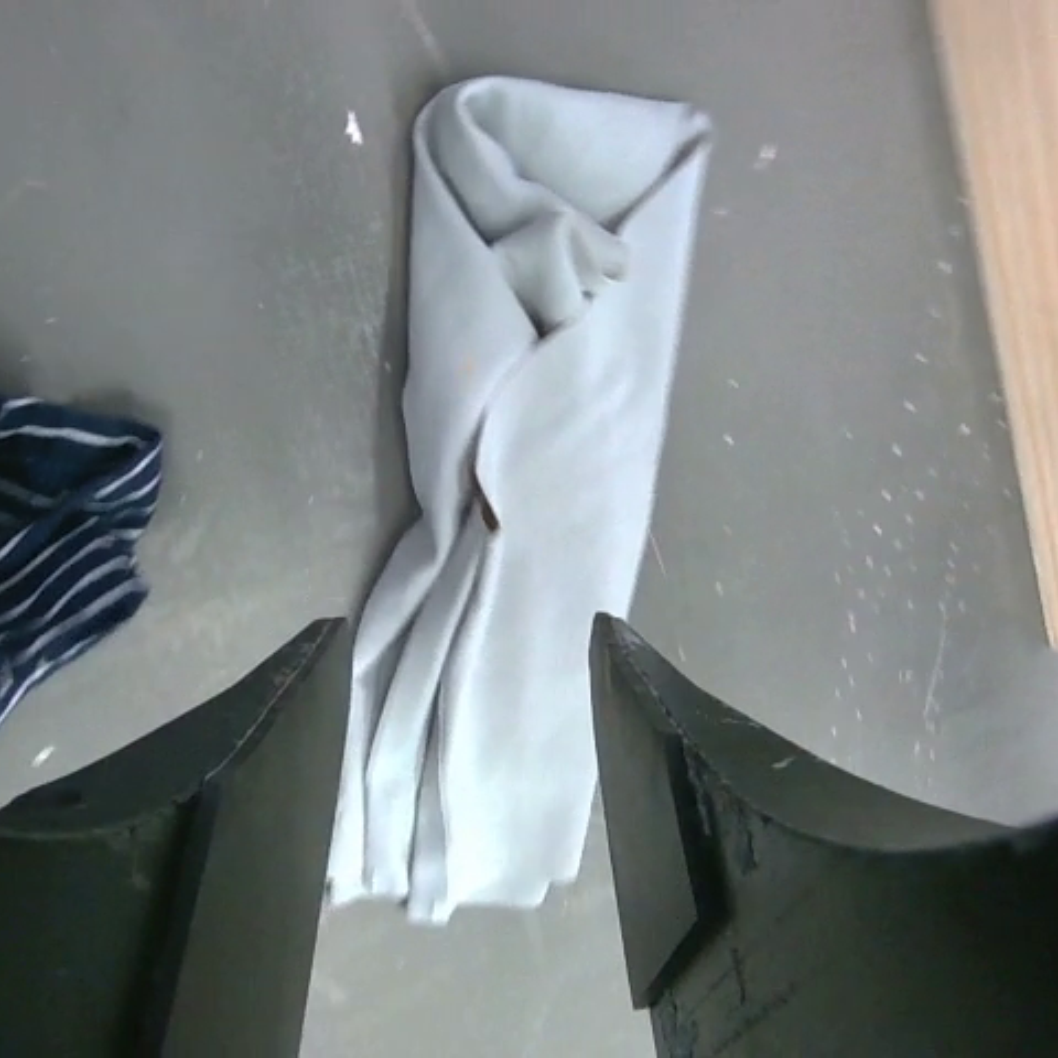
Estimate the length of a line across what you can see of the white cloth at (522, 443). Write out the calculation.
Actual size: about 22.9 cm
Edge pixels: (465, 903), (567, 89)
Size in the image = sqrt((567 - 465)^2 + (903 - 89)^2) = 820 px
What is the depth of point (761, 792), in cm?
7.6
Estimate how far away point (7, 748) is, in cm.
19.8
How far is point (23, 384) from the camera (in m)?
0.175
